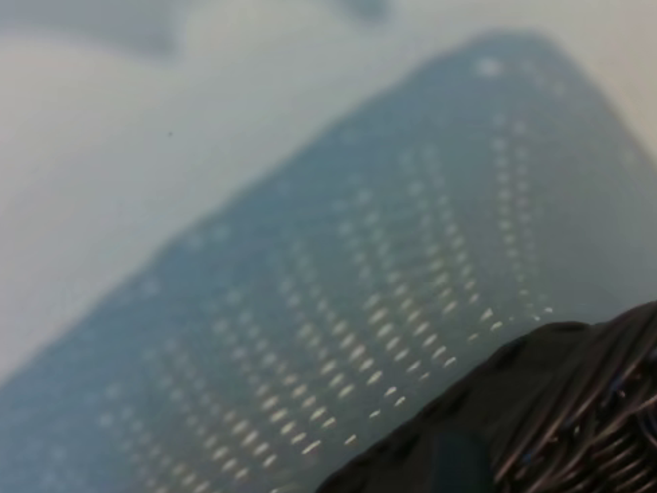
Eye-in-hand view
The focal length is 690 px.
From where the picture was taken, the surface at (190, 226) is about 18.7 cm away.
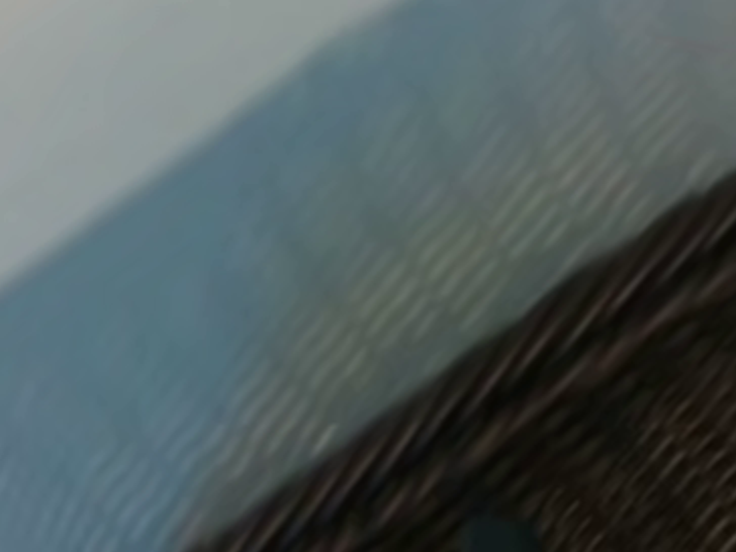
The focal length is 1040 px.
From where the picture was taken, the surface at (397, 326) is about 25.1 cm away.
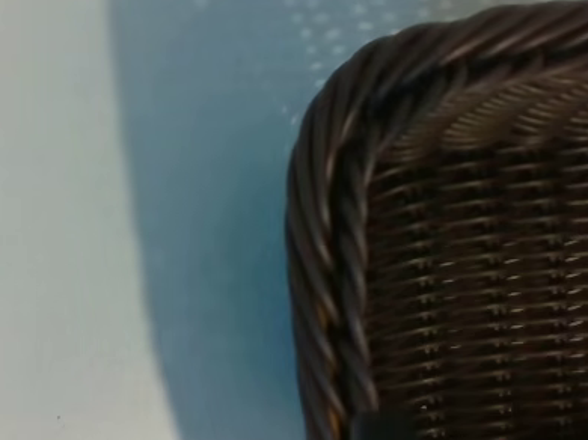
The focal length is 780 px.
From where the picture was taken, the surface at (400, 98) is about 17.7 cm away.
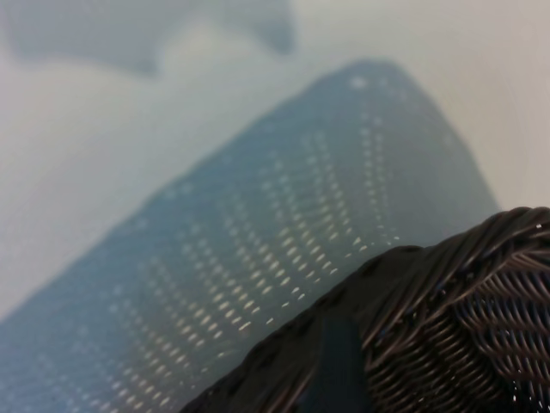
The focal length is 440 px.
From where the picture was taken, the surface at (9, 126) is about 16.2 cm away.
